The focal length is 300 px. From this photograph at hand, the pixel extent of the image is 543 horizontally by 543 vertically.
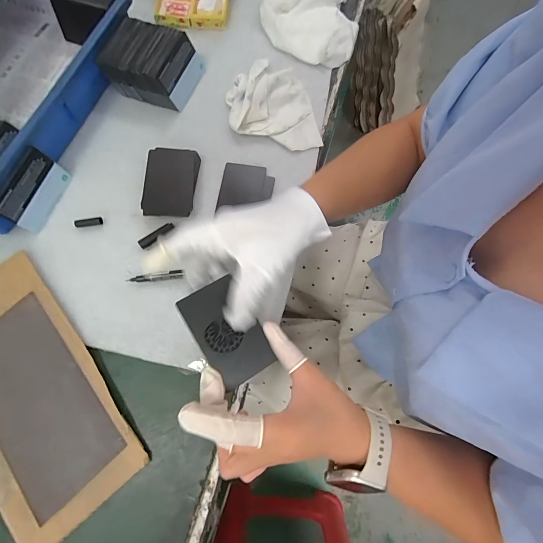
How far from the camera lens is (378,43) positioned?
101.5 cm

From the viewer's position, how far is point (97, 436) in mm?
300

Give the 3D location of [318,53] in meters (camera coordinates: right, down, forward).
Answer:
(0.069, -0.322, 0.449)

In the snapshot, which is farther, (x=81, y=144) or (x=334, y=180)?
(x=81, y=144)

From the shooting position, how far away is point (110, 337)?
0.33 metres

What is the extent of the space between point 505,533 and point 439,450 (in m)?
0.07

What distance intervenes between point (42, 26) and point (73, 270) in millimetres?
399

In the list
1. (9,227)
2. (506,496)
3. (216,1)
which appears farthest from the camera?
(216,1)

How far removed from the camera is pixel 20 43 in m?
0.45

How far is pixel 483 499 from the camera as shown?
254 mm

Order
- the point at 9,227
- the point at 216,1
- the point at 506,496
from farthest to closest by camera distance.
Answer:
the point at 216,1 → the point at 9,227 → the point at 506,496

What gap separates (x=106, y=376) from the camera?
325 mm

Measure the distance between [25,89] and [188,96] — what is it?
0.772 feet

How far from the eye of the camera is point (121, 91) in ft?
1.38

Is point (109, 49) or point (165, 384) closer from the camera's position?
point (165, 384)

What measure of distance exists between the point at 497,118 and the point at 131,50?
0.42 meters

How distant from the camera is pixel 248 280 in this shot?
0.788 ft

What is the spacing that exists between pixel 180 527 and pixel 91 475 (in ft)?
0.32

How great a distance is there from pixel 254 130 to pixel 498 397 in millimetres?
381

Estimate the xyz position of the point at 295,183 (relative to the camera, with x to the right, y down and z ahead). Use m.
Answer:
(0.031, -0.113, 0.388)

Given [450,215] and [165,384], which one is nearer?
[450,215]

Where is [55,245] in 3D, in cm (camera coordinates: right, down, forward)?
(-25.7, -3.2, 36.2)

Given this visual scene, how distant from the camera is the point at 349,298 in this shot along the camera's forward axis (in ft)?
1.53
